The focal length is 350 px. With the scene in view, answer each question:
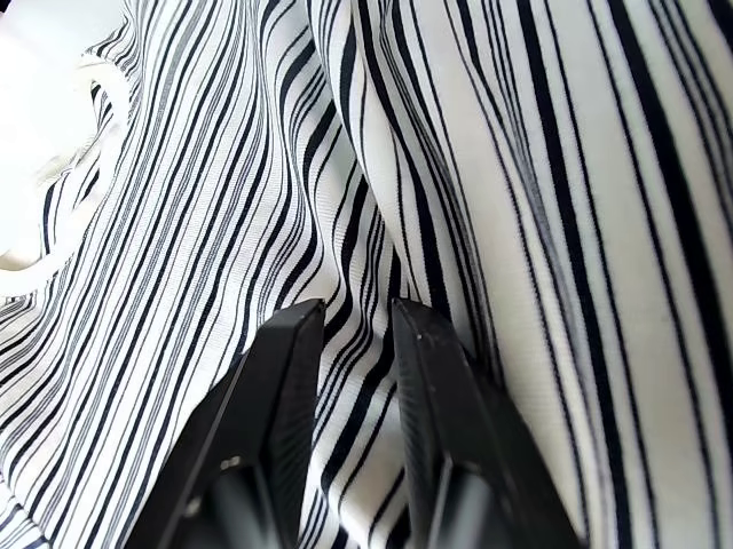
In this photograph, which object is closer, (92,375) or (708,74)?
(708,74)

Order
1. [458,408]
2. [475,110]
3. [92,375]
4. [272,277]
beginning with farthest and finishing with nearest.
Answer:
[92,375]
[272,277]
[475,110]
[458,408]

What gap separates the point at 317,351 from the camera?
0.086 meters

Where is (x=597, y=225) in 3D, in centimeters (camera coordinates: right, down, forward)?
(4.6, -1.4, 7.0)

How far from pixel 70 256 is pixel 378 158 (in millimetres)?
218

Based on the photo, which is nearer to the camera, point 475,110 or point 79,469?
point 475,110

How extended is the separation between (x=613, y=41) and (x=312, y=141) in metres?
0.080

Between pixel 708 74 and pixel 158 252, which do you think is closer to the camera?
pixel 708 74

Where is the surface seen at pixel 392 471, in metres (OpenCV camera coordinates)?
(0.006, 0.045, 0.089)

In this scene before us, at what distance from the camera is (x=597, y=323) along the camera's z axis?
0.219ft

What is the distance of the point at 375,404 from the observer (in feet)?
0.322

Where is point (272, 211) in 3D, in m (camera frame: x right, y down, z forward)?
(-0.036, -0.031, 0.129)

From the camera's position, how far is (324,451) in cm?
9.8

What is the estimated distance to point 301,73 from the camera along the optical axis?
0.114m

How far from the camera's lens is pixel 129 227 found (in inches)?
7.19

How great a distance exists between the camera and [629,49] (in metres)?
0.070

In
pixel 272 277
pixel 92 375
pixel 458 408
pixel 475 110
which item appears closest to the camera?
pixel 458 408

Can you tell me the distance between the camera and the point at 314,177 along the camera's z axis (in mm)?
111

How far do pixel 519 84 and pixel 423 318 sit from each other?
5.9cm

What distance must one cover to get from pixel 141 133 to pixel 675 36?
0.223m

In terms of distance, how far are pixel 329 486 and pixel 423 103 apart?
4.16 inches

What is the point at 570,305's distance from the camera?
6.8 centimetres

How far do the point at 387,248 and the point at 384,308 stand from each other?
0.058ft
